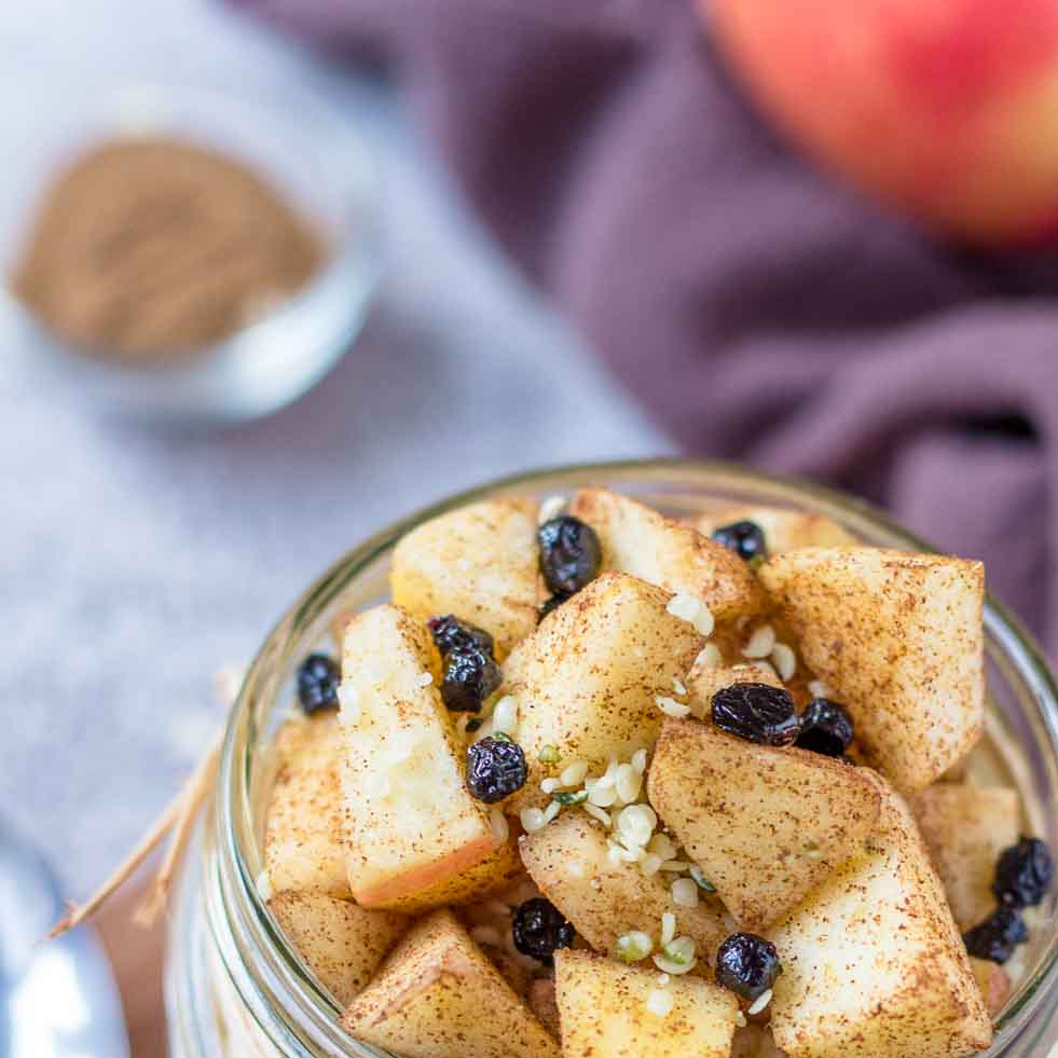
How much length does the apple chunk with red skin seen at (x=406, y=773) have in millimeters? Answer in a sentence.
The physical length of the apple chunk with red skin seen at (x=406, y=773) comes to roughly 26 mm.
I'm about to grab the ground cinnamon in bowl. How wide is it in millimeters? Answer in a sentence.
The width of the ground cinnamon in bowl is 49 mm.
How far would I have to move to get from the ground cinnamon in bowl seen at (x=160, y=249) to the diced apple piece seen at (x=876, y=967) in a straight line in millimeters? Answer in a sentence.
The Euclidean distance from the ground cinnamon in bowl seen at (x=160, y=249) to the diced apple piece seen at (x=876, y=967) measures 274 mm.
